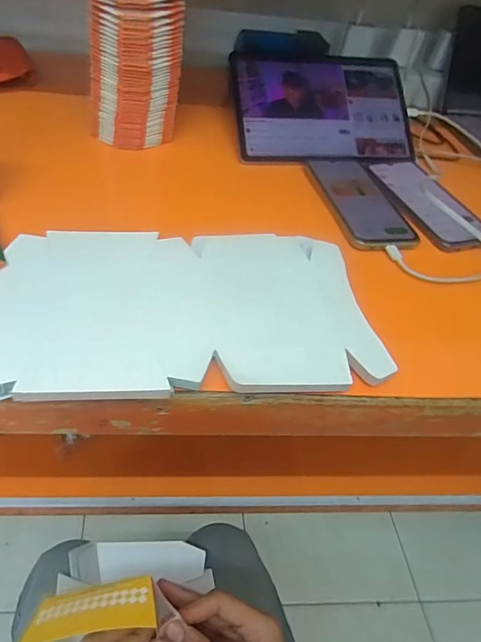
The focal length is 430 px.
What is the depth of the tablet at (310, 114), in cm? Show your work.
Edges: (234, 107), (406, 107)
Physical size parallel to the image plane ~ 23.8 cm
Size in pixels = 406 - 234 = 172 px
Distance = focal length * physical size / size in pixels = 430 * 23.8 / 172 = 59.5 cm
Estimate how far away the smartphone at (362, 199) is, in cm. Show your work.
Edges: (307, 164), (418, 242)
Physical size parallel to the image plane ~ 16.3 cm
Size in pixels = sqrt((418 - 307)**2 + (242 - 164)**2) = 136 px
Distance = focal length * physical size / size in pixels = 430 * 16.3 / 136 = 51.5 cm
